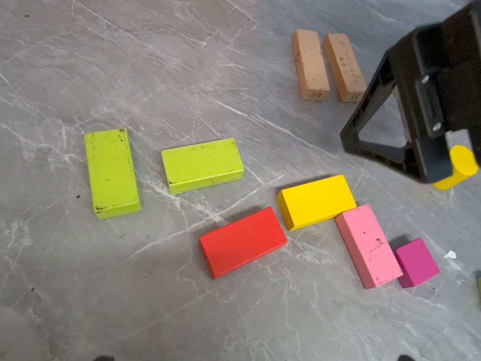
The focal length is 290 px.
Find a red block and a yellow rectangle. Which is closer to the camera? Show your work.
Red block: pixel (243, 241), depth ≈ 21.3 cm
Yellow rectangle: pixel (317, 201), depth ≈ 23.8 cm
Compare the depths: 21.3 < 23.8
Closer: red block
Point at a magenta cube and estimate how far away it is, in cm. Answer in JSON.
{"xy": [416, 263], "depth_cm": 23.6}
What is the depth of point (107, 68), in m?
0.26
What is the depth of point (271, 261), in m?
0.23
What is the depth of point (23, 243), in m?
0.20
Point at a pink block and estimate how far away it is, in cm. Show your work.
Position in the image: (369, 245)
Edge pixels: (350, 254), (385, 238)
Apparent size = √((385 − 350)² + (254 − 238)²) = 38 px
Physical size ≈ 3.2 cm
Distance from the camera = focal length × physical size / apparent size = 290 × 3.2 / 38 = 24.4 cm
